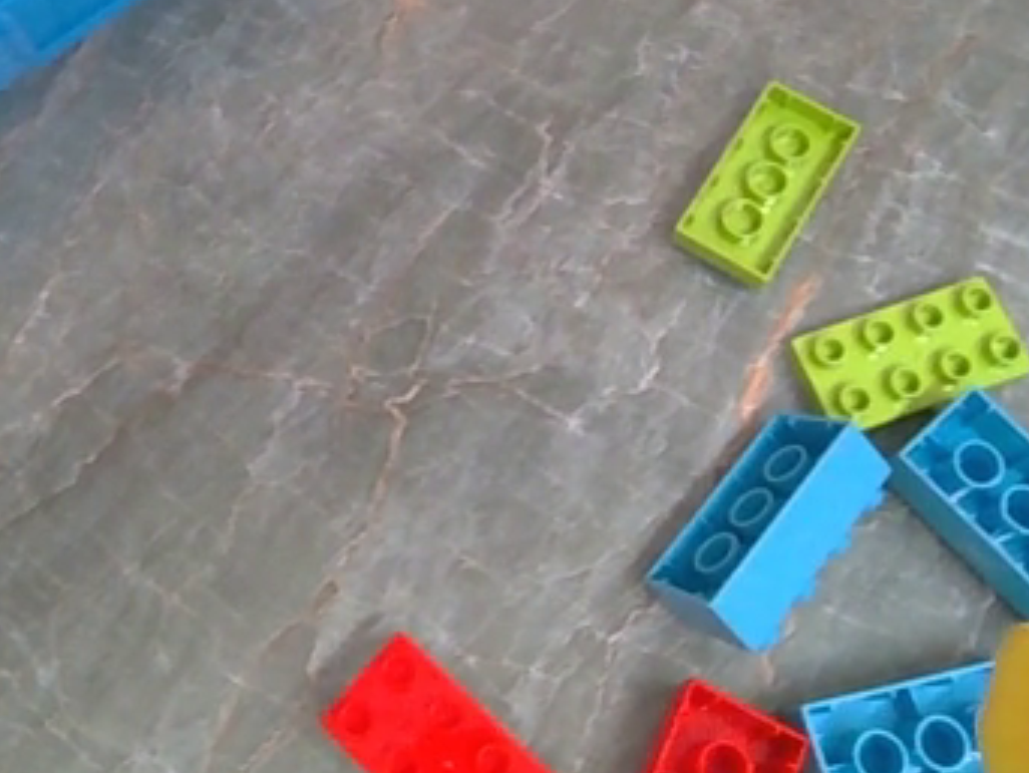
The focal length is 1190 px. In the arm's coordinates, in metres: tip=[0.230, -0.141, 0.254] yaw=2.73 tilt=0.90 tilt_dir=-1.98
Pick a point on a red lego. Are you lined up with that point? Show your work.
Red lego: at (416, 732)
Spot straight below the gripper: (412, 765)
Error right in the image ≈ 0.001 m
Error up in the image ≈ 0.008 m
Image right, in the arm's axes = (cos(yaw), sin(yaw)) = (cos(2.73), sin(2.73)) = (-0.916, 0.400)
Image up, in the arm's axes = (-sin(yaw), cos(yaw)) = (-0.400, -0.916)
Move = error right × image right + error up × image up = 0.001 × (-0.916, 0.400) + 0.008 × (-0.400, -0.916) = (-0.004, -0.007) m
Goal = tip + move = (0.230, -0.141) + (-0.004, -0.007) = (0.226, -0.148) m
Length of the move = √((-0.004)² + (-0.007)²) = 0.008 m
Lined up (within 0.02 m)? 0.008 < 0.02, so yes
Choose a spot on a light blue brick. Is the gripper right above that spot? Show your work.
Light blue brick: at (786, 506)
Spot straight below the gripper: (412, 765)
Error right in the image ≈ 0.097 m
Error up in the image ≈ 0.061 m
Image right, in the arm's axes = (cos(yaw), sin(yaw)) = (cos(2.73), sin(2.73)) = (-0.916, 0.400)
Image up, in the arm's axes = (-sin(yaw), cos(yaw)) = (-0.400, -0.916)
Move = error right × image right + error up × image up = 0.097 × (-0.916, 0.400) + 0.061 × (-0.400, -0.916) = (-0.113, -0.017) m
Goal = tip + move = (0.230, -0.141) + (-0.113, -0.017) = (0.117, -0.158) m
Length of the move = √((-0.113)² + (-0.017)²) = 0.114 m
Lined up (within 0.02 m)? 0.114 ≥ 0.02, so no
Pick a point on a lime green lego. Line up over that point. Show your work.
Lime green lego: at (744, 218)
Spot straight below the gripper: (412, 765)
Error right in the image ≈ 0.105 m
Error up in the image ≈ 0.157 m
Image right, in the arm's axes = (cos(yaw), sin(yaw)) = (cos(2.73), sin(2.73)) = (-0.916, 0.400)
Image up, in the arm's axes = (-sin(yaw), cos(yaw)) = (-0.400, -0.916)
Move = error right × image right + error up × image up = 0.105 × (-0.916, 0.400) + 0.157 × (-0.400, -0.916) = (-0.159, -0.102) m
Goal = tip + move = (0.230, -0.141) + (-0.159, -0.102) = (0.071, -0.243) m
Length of the move = √((-0.159)² + (-0.102)²) = 0.189 m
Lined up to begin with (within 0.02 m)? 0.189 ≥ 0.02, so no
